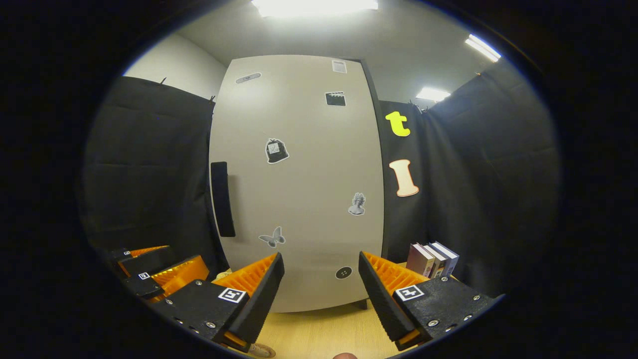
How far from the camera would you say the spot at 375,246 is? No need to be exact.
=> Around 34 cm
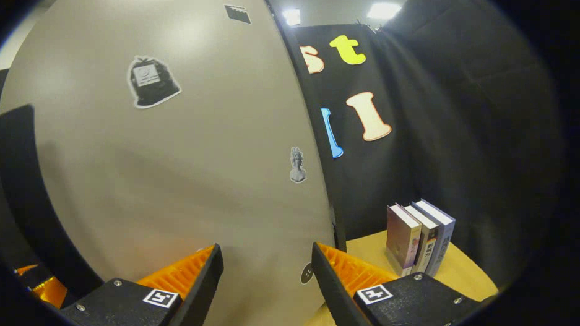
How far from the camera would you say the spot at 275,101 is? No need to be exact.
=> Around 23 cm
